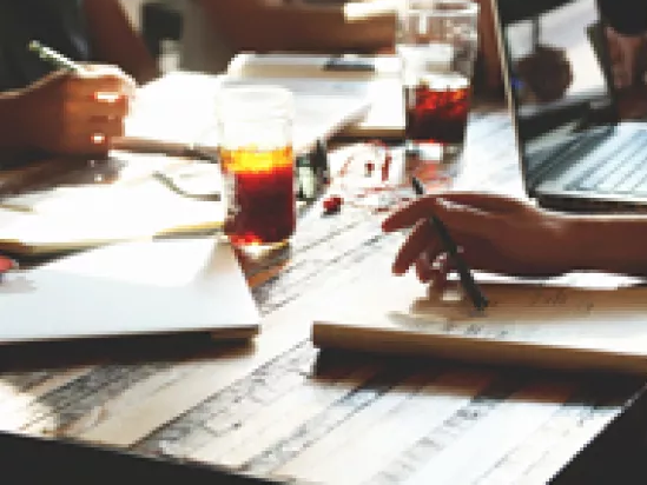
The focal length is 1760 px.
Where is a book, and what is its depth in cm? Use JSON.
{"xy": [507, 324], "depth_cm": 123.8}
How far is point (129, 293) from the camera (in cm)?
130.2
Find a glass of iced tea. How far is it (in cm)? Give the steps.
Position in the image: (256, 163)
Edge pixels: (251, 84), (262, 246)
Size in pixels = sqrt((262 - 251)**2 + (246 - 84)**2) = 162 px
Actual size ~ 13.3 cm
Distance = focal length * actual size / size in pixels = 1760 * 13.3 / 162 = 144.5 cm
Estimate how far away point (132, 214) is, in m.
1.490
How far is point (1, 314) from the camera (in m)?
1.272
